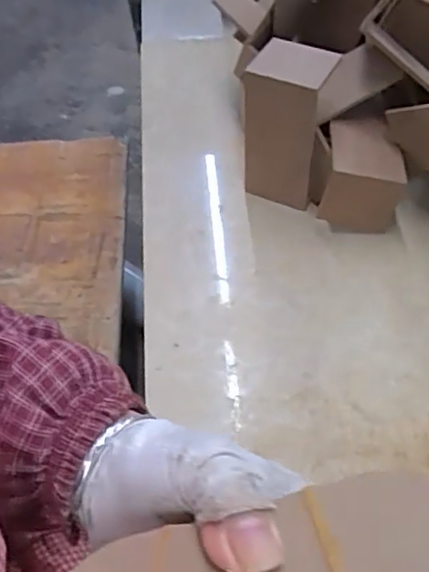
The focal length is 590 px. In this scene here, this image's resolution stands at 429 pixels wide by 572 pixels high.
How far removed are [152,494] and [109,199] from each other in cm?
70.7

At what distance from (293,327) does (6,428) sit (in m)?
0.25

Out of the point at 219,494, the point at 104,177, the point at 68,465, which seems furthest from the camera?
the point at 104,177

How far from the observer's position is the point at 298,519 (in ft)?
0.62

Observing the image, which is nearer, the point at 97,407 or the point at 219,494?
the point at 219,494

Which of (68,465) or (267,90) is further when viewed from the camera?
(267,90)

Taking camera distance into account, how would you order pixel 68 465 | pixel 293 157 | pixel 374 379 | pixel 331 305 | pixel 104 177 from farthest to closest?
pixel 104 177
pixel 293 157
pixel 331 305
pixel 374 379
pixel 68 465

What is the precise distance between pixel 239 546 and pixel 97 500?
96 millimetres

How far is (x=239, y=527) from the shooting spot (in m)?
0.18

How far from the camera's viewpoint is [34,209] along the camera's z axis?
884 millimetres

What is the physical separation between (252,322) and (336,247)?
11.0cm

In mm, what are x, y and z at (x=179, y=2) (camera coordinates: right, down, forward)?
(-46, -376, 787)

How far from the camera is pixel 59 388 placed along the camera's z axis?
0.886ft

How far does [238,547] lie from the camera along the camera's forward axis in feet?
0.59

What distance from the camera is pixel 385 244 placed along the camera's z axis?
0.51 m

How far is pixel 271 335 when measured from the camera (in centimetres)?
45.6

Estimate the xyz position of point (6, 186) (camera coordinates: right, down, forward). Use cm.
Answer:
(-31.3, -15.0, 90.8)

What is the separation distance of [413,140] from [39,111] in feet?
4.84

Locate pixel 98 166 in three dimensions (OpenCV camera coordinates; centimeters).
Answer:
(-18.2, -18.7, 93.5)

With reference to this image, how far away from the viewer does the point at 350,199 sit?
0.50 meters

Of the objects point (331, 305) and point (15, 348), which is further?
point (331, 305)

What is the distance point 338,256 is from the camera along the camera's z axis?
1.663 feet

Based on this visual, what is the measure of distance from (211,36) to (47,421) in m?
0.61
